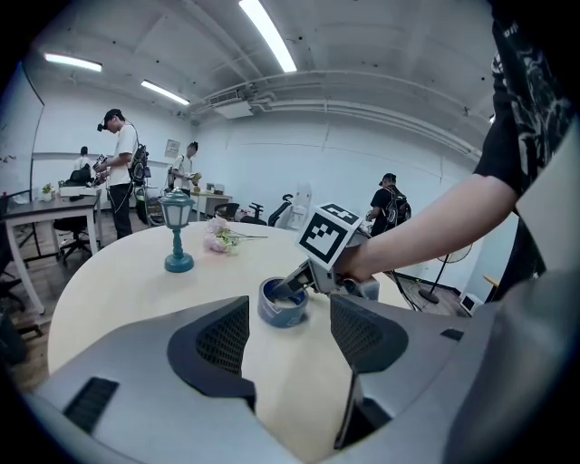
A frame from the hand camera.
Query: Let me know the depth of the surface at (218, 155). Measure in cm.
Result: Estimated at 344.4 cm.
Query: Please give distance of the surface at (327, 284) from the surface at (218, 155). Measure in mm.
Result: My estimate is 4518 mm.
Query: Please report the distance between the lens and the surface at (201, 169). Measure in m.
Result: Its depth is about 3.715 m.
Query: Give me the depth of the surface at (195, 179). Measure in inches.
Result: Somewhere near 85.2 in.
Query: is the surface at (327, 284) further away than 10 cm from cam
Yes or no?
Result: Yes.
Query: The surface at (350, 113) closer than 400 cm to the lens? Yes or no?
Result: Yes.
